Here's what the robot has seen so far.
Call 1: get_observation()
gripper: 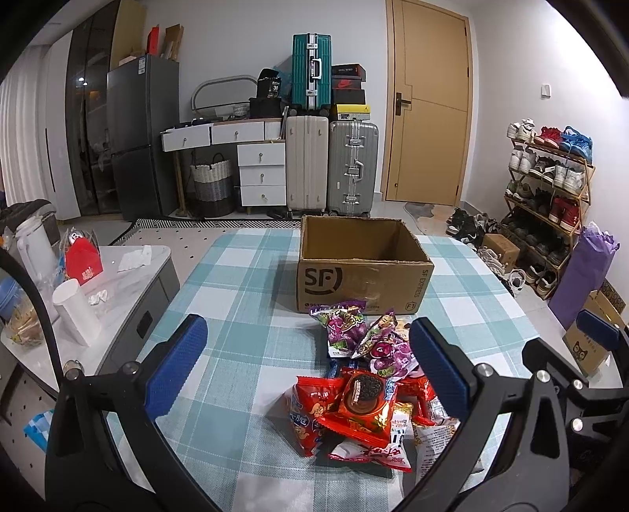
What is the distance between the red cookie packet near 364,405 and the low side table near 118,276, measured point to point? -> From the red cookie packet near 364,405 to the low side table near 118,276 it is 0.81 m.
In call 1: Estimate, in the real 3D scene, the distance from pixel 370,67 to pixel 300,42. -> From pixel 370,67 to pixel 300,42 it is 0.82 m.
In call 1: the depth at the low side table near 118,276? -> The distance between the lens and the low side table near 118,276 is 0.62 m.
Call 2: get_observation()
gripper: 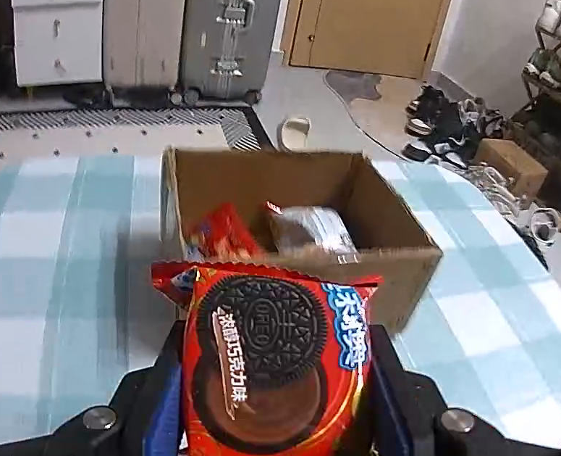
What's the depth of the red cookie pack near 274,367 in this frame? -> The red cookie pack near 274,367 has a depth from the camera of 0.10 m.
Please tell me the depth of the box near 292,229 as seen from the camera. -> The camera depth at the box near 292,229 is 0.44 m.
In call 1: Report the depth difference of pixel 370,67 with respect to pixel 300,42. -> The distance from the camera to pixel 370,67 minus the distance to pixel 300,42 comes out to 0.45 m.
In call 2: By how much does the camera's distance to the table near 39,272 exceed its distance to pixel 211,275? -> The table near 39,272 sits deeper in the scene than pixel 211,275, by 0.28 m.
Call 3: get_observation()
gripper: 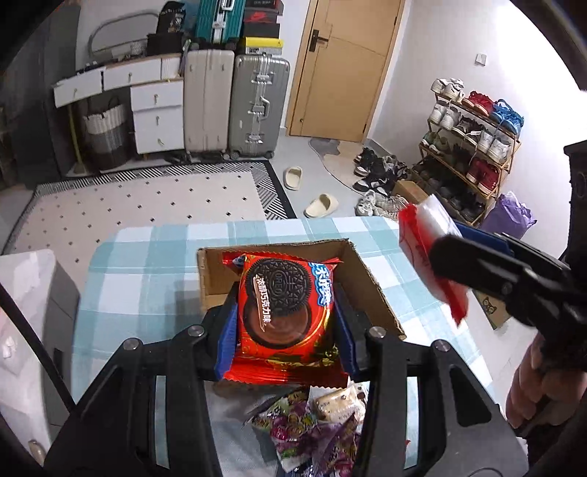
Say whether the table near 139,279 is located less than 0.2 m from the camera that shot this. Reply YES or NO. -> NO
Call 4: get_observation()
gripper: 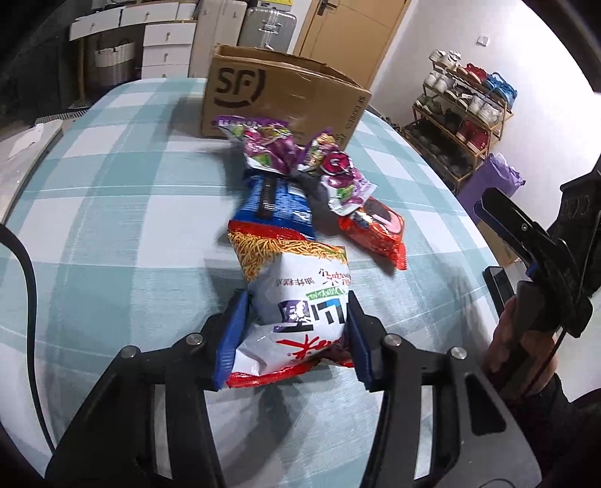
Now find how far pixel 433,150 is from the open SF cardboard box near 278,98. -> The vector from the open SF cardboard box near 278,98 to pixel 433,150 has a length of 1.66 m.
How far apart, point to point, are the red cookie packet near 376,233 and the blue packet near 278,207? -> The real-world distance between the red cookie packet near 376,233 and the blue packet near 278,207 is approximately 0.09 m.
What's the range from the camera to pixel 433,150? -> From the look of it, pixel 433,150 is 1.42 m from the camera.
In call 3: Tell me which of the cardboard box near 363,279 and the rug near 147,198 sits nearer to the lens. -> The cardboard box near 363,279 and the rug near 147,198 differ in depth, and the closer of them is the cardboard box.
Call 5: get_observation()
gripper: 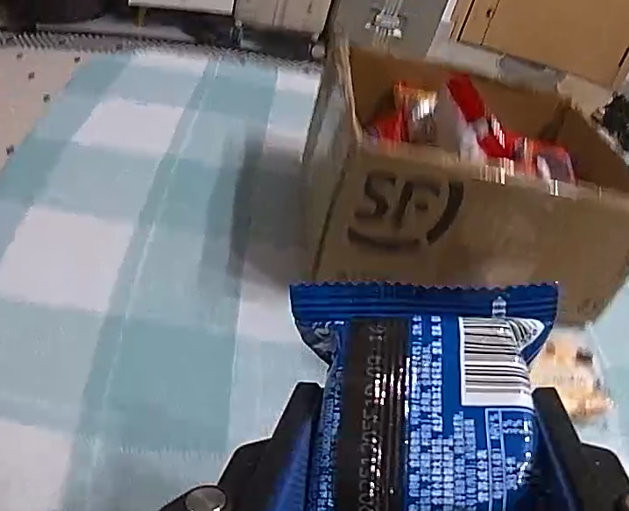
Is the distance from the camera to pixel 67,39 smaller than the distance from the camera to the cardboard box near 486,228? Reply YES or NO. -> NO
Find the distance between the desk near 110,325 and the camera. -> The distance from the camera to the desk near 110,325 is 0.27 m.
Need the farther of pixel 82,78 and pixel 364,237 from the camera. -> Comparing how far pixel 82,78 and pixel 364,237 are from the camera, the farther is pixel 82,78.
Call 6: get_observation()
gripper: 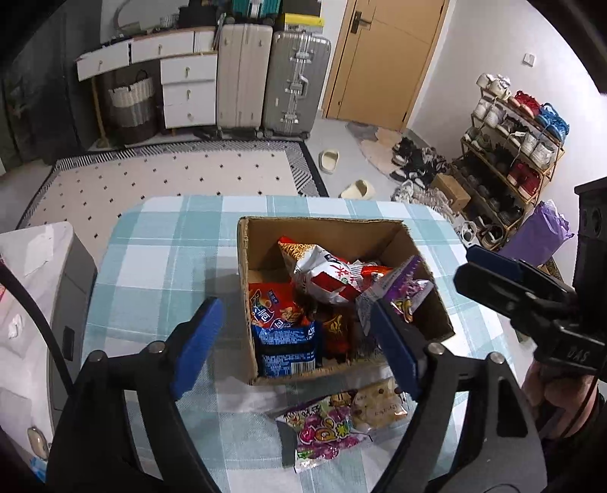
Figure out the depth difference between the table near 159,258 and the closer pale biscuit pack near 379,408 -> Taking the pale biscuit pack near 379,408 as the reference, the table near 159,258 is farther away by 0.09 m.
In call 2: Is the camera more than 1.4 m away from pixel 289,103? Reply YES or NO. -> YES
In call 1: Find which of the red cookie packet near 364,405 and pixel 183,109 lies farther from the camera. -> Looking at the red cookie packet near 364,405 and pixel 183,109, the one further back is pixel 183,109.
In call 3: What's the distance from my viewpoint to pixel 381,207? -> The z-distance from the camera to pixel 381,207 is 1.38 m.
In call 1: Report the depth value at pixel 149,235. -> Pixel 149,235 lies at roughly 1.66 m from the camera.
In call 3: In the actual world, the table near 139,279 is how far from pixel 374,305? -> The Euclidean distance from the table near 139,279 to pixel 374,305 measures 0.36 m.
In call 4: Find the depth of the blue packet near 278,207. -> The distance between the lens and the blue packet near 278,207 is 0.17 m.
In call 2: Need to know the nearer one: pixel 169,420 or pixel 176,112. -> Comparing pixel 169,420 and pixel 176,112, the smaller distance from the camera belongs to pixel 169,420.
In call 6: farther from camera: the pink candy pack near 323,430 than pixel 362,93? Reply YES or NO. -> NO
